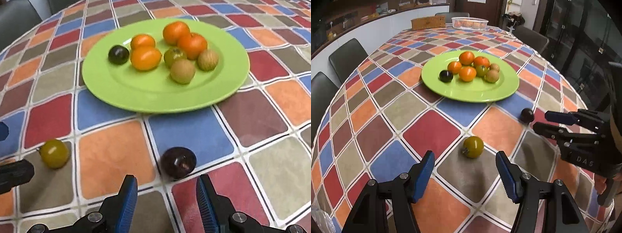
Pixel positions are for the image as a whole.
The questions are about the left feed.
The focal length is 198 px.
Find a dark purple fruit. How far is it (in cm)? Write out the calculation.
Location: (178, 163)
Edge pixels: (165, 150), (189, 174)
Size in pixels = √((189 - 165)² + (174 - 150)²) = 34 px
Real size ≈ 2.7 cm
Distance from the camera = focal length × real size / size in pixels = 198 × 2.7 / 34 = 15.7 cm
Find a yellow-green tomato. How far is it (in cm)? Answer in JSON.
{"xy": [55, 153], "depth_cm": 15.6}
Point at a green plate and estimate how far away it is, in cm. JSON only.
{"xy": [132, 92], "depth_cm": 20.9}
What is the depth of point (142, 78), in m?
0.24
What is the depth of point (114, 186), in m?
0.16
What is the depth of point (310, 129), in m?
0.19
